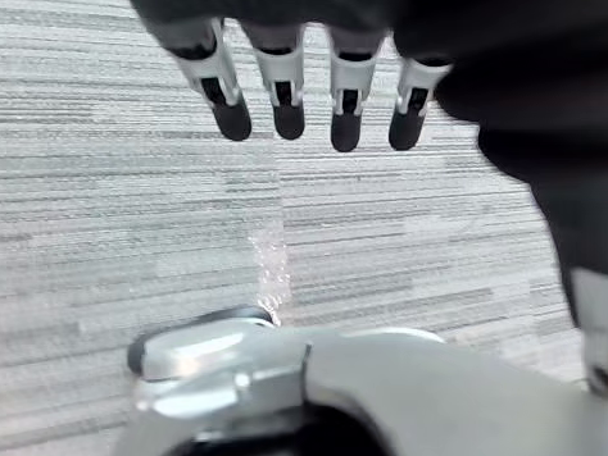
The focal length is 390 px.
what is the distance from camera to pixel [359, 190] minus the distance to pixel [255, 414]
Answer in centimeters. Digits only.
44.3
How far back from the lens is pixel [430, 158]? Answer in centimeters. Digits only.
64.2
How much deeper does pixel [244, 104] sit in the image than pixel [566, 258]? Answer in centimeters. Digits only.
10.7
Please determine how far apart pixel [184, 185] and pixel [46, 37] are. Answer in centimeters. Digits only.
25.1
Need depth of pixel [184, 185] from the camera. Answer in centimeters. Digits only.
54.4
